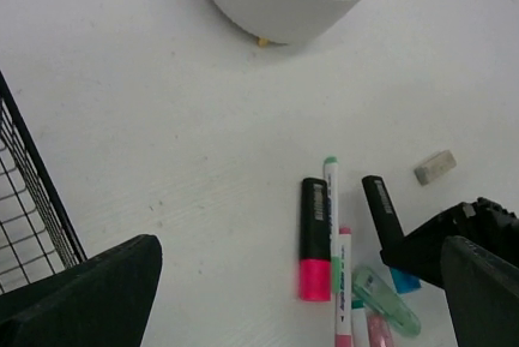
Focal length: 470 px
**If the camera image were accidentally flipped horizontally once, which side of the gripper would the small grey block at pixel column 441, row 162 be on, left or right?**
left

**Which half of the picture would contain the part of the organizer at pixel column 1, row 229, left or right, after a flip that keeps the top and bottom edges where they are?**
right

